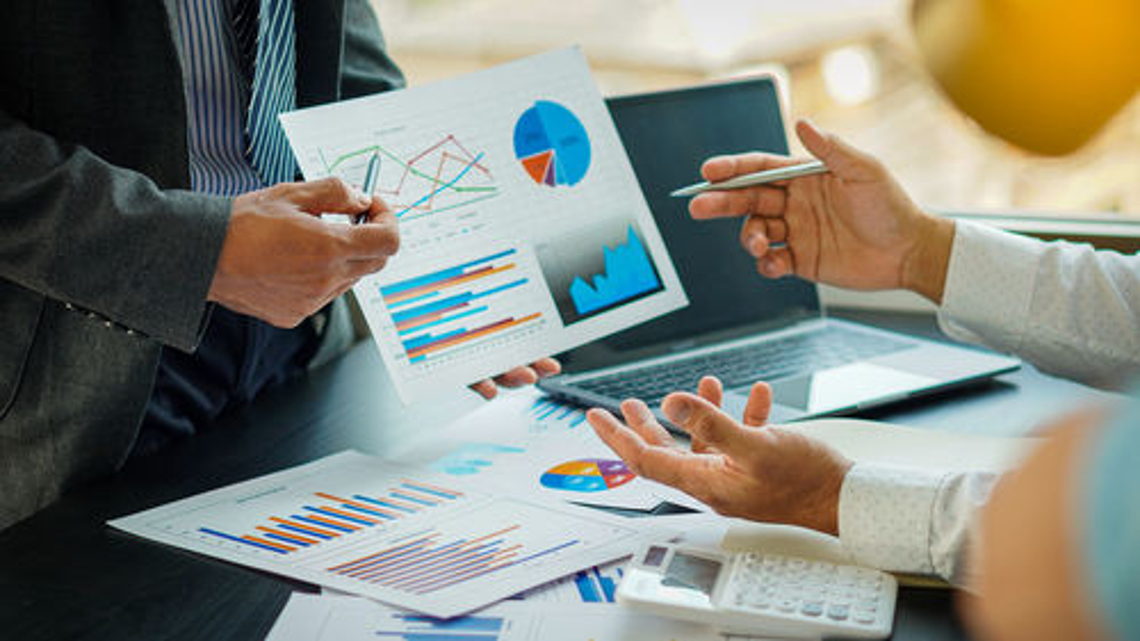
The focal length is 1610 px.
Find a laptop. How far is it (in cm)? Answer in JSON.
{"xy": [737, 295], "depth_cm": 131.8}
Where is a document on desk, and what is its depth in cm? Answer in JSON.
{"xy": [393, 534], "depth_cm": 96.6}
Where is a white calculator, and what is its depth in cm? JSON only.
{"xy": [760, 594], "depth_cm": 86.1}
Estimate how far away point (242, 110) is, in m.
1.159
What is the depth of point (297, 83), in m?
1.197
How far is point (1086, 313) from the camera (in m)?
1.128
